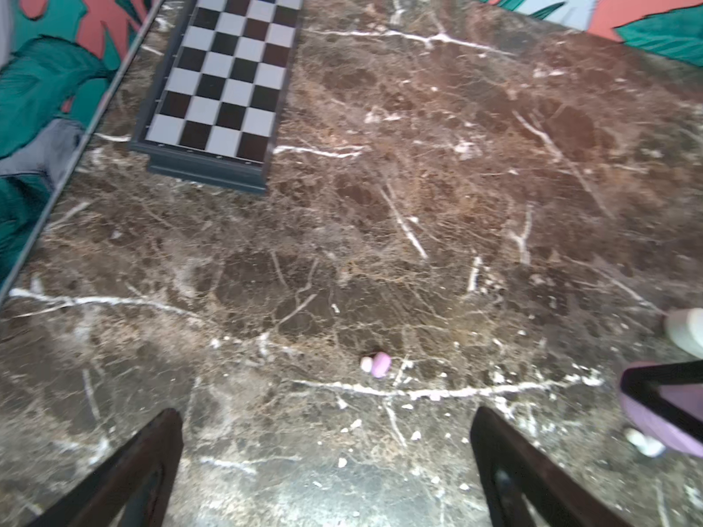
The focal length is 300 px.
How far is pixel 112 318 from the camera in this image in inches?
9.79

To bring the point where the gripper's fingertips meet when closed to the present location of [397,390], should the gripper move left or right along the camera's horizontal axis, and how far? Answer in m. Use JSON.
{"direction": "right", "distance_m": 0.051}

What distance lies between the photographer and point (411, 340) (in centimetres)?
29.8

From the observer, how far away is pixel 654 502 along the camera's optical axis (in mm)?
305

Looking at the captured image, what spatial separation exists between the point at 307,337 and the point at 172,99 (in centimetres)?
25.4

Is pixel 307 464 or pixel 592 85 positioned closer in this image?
pixel 307 464

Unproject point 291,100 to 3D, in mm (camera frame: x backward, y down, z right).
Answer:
(-339, -180, -72)

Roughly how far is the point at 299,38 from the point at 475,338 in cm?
39.0

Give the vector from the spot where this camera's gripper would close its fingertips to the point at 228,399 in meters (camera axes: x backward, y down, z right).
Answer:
(-0.157, 0.063, -0.098)

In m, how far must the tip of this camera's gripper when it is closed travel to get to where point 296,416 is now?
0.187

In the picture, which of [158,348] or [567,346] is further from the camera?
[567,346]

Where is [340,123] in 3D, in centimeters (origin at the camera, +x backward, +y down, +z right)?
(-34.4, -15.4, -1.5)

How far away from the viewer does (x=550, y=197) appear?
0.373 m

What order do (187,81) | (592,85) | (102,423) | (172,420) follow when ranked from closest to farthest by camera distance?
(172,420)
(102,423)
(187,81)
(592,85)

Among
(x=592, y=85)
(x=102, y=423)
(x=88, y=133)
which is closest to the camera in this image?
(x=102, y=423)

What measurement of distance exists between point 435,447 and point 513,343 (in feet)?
0.408

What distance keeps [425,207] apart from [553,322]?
17.2cm

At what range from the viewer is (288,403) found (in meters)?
0.261

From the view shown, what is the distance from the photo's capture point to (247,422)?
0.251 m

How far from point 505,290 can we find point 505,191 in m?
0.111

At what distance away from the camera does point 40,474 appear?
0.213m

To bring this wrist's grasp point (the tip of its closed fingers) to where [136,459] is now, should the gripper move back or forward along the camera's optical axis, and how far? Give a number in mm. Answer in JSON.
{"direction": "back", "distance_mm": 26}

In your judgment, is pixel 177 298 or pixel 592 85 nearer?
pixel 177 298

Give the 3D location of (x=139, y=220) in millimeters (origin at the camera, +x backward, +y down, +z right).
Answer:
(-273, -40, -211)

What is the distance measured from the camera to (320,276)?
0.295m

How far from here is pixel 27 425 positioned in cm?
21.8
